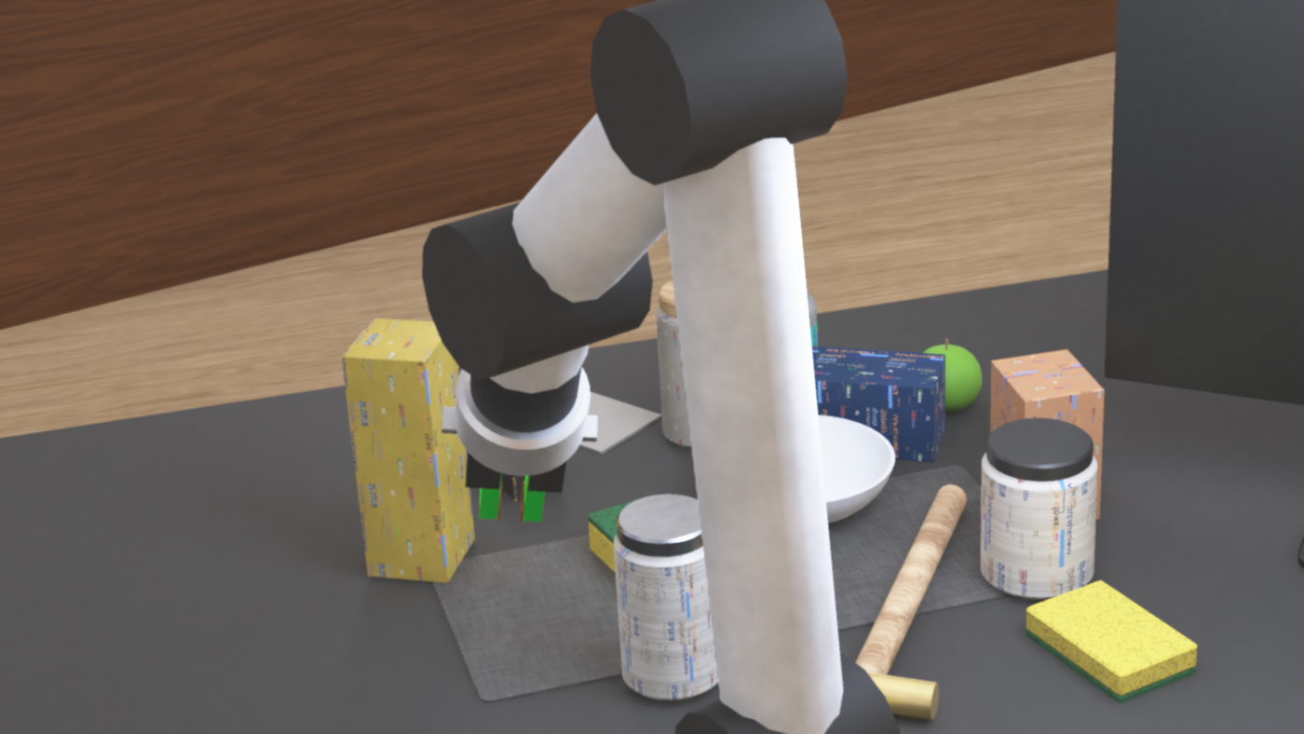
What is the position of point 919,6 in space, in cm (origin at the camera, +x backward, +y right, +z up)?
(-534.8, 60.0, 80.7)

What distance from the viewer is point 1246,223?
1.868 metres

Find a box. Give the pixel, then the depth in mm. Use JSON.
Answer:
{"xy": [407, 452], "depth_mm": 1893}

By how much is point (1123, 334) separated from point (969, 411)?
0.814ft

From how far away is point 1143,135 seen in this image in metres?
1.873

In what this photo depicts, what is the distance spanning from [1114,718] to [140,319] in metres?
3.156

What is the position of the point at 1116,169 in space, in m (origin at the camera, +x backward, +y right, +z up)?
(-1.895, 0.369, 0.156)

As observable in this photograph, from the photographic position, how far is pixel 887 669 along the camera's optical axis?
1767 millimetres

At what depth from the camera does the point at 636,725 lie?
1.749m

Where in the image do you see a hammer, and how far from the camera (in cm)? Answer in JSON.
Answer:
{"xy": [906, 606], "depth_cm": 182.9}

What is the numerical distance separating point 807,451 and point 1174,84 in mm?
667

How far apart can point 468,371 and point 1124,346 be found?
75.1 centimetres

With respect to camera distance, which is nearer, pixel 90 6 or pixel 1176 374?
pixel 1176 374

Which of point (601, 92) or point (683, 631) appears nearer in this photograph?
point (601, 92)

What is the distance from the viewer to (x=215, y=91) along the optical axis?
181.02 inches

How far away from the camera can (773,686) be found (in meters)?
1.360

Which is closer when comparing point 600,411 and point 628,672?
point 628,672

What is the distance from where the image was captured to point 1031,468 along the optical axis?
5.965 ft

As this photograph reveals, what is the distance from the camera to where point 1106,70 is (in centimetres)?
556.5
